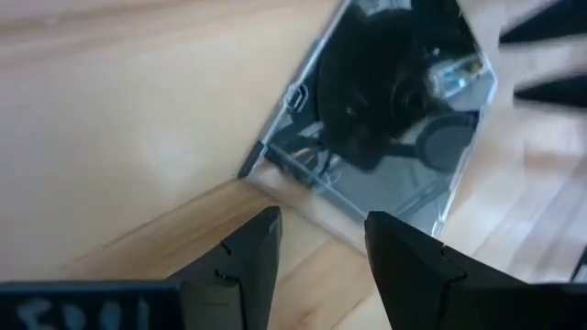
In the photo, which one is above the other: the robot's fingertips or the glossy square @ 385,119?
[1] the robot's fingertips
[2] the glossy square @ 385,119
[2]
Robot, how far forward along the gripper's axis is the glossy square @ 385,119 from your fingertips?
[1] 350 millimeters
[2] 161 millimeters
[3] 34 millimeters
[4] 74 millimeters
[3]
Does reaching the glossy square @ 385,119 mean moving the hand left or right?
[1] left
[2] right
[2]
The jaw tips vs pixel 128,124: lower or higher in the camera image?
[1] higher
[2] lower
[2]
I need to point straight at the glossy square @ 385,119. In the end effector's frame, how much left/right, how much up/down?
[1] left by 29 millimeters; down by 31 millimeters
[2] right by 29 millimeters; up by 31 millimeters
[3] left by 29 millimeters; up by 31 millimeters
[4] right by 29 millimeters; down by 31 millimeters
[2]
